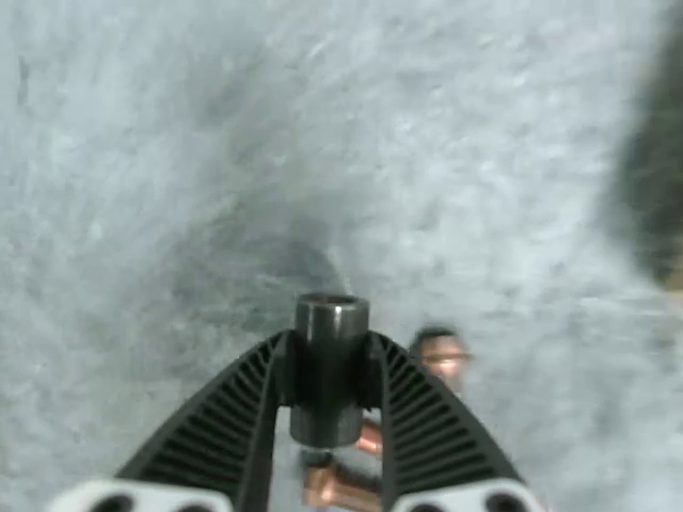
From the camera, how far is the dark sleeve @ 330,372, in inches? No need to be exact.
5

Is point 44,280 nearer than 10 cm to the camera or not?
No

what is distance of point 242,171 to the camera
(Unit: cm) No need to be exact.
22

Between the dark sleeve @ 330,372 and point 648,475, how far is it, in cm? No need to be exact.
12

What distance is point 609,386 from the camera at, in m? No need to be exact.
0.17

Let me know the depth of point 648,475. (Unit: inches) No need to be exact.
6

